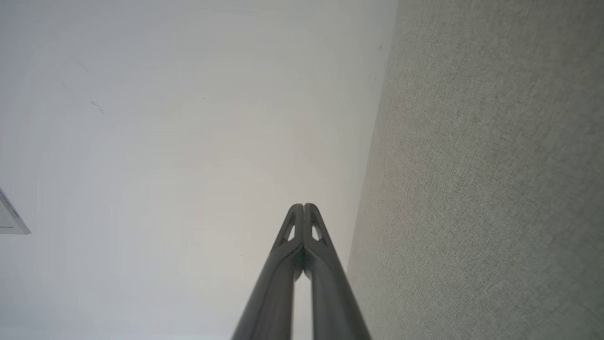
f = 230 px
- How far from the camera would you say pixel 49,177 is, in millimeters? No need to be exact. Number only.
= 569
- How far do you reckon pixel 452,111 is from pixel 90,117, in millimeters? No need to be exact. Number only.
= 733
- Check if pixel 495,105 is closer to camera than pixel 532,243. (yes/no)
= no
